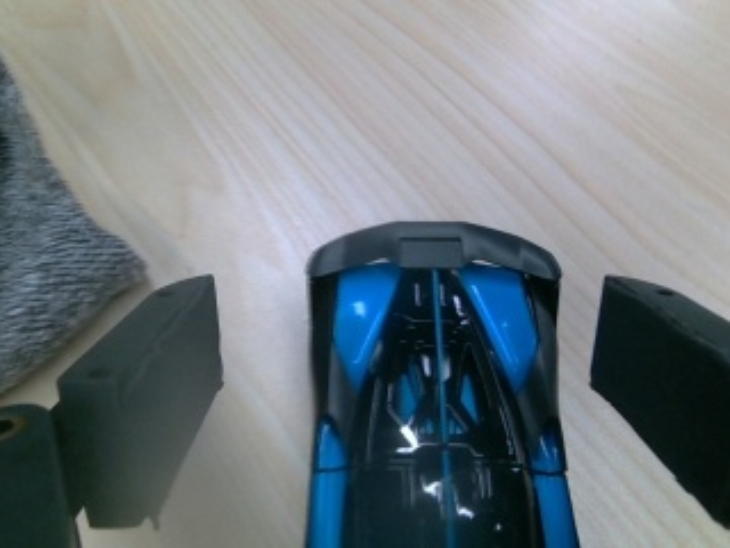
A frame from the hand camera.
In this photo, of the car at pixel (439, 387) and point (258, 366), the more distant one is point (258, 366).
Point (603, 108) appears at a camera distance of 0.203 metres.
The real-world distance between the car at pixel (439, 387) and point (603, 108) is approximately 0.150 metres.
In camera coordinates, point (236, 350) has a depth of 0.157 metres.
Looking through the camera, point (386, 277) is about 0.133 metres away.
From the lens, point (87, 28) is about 0.228 metres away.
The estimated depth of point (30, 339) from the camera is 0.144 metres.
